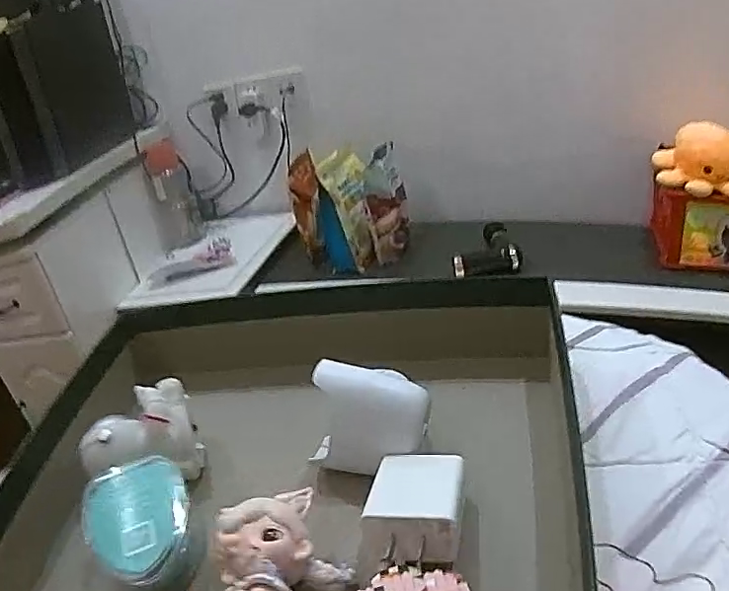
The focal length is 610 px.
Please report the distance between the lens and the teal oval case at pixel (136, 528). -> About 24.9 centimetres
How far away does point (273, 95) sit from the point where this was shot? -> About 134.6 centimetres
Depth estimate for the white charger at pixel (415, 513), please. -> About 23.3 centimetres
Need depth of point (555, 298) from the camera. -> About 32.1 centimetres
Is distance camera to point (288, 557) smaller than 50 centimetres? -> Yes
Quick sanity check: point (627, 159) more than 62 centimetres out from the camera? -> Yes
